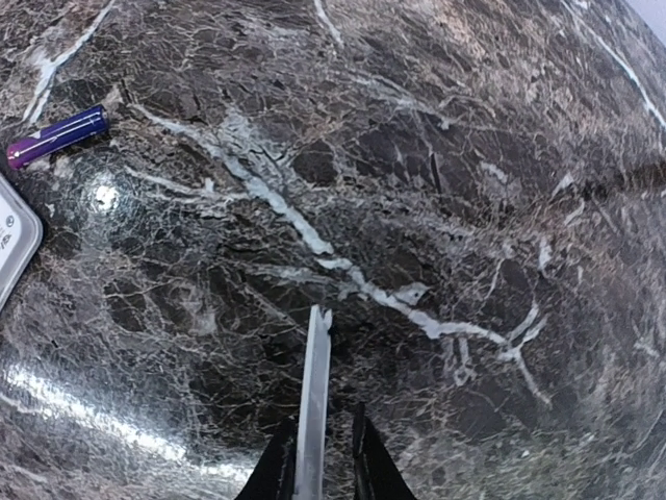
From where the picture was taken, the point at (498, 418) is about 13.6 cm away.
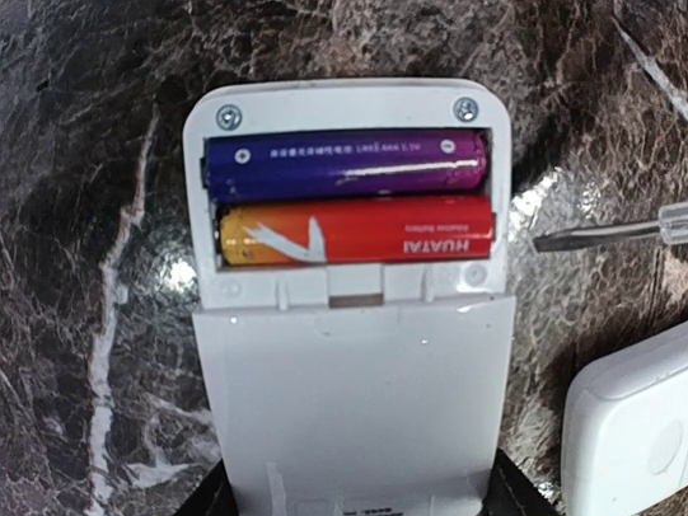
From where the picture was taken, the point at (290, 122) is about 6.2 cm away.
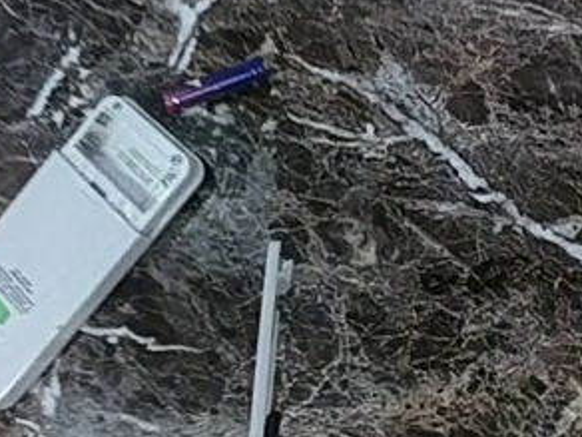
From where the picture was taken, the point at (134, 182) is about 25.9 cm away.
